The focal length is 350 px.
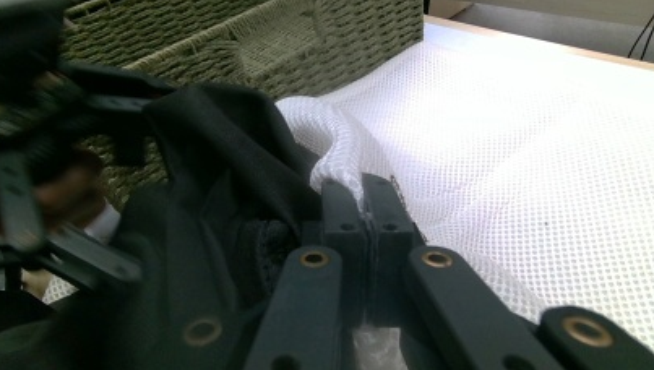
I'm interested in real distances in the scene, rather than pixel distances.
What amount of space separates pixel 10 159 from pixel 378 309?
0.159 meters

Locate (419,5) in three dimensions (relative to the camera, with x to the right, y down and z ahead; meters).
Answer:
(0.102, -0.198, 0.386)

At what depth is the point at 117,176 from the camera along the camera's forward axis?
0.886 ft

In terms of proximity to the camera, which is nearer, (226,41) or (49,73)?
(49,73)

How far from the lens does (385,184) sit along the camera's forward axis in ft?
0.357

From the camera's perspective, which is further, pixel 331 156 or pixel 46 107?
pixel 46 107

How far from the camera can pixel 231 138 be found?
0.414ft

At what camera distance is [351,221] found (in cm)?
8.4

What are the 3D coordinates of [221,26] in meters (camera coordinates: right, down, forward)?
(-0.082, -0.122, 0.269)

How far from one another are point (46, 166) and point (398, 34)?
1.131 ft

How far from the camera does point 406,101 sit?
1.115ft

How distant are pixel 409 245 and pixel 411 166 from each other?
0.208 meters

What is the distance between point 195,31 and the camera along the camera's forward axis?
0.483 metres

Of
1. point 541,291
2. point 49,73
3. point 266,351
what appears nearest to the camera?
point 266,351

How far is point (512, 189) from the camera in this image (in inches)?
9.70

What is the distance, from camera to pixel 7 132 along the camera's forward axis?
0.467 feet

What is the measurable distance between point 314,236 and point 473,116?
263 mm

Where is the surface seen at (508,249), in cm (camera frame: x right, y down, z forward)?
(11.1, 3.9, 21.7)

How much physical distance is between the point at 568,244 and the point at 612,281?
28 mm

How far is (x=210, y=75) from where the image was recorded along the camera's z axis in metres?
0.281

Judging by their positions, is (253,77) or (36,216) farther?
(253,77)

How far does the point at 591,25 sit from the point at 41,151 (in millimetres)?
1638

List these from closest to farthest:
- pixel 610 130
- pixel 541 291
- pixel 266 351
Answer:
pixel 266 351, pixel 541 291, pixel 610 130
